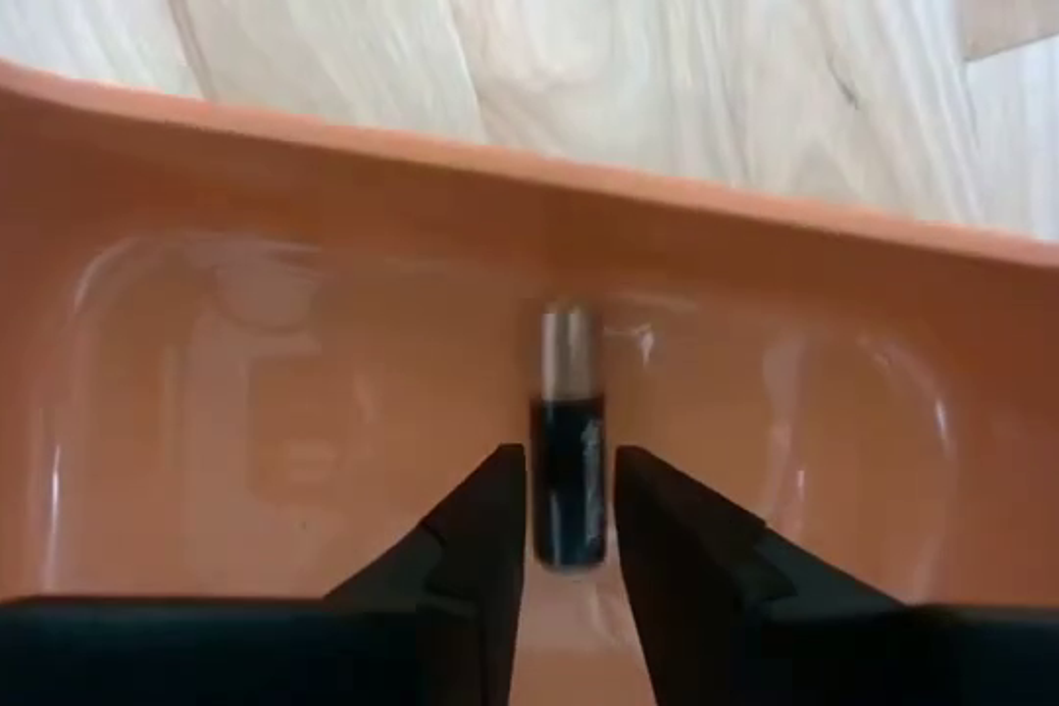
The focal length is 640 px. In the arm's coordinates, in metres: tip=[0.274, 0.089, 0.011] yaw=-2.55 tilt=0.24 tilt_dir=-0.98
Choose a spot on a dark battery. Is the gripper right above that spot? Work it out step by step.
Dark battery: pixel (567, 424)
Going straight down, the gripper lands at: (569, 451)
Offset right in the image ≈ 0.000 m
Offset up in the image ≈ 0.005 m
Image right, in the arm's axes = (cos(yaw), sin(yaw)) = (cos(-2.55), sin(-2.55)) = (-0.830, -0.558)
Image up, in the arm's axes = (-sin(yaw), cos(yaw)) = (0.558, -0.830)
Move = offset right × image right + offset up × image up = 0.000 × (-0.830, -0.558) + 0.005 × (0.558, -0.830) = (0.003, -0.004) m
New position = tip + move = (0.274, 0.089) + (0.003, -0.004) = (0.277, 0.085) m
Distance to move = √(0.003² + (-0.004)²) = 0.005 m
Lined up (within 0.02 m)? 0.005 < 0.02, so yes
